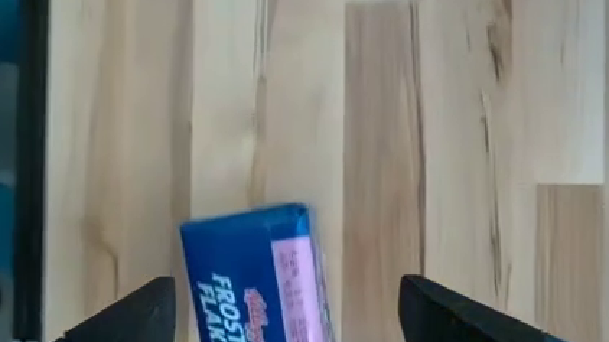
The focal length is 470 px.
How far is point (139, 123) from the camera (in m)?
0.29
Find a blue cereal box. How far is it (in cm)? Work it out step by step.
Location: (257, 321)
Endpoints: (200, 338), (329, 317)
Span in pixels = sqrt((329 - 200)**2 + (338 - 317)**2) = 131 px
Real span ~ 4.1 cm
Depth = focal length * real span / span in pixels = 470 * 4.1 / 131 = 14.7 cm
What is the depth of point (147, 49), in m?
0.29
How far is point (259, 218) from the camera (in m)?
0.14
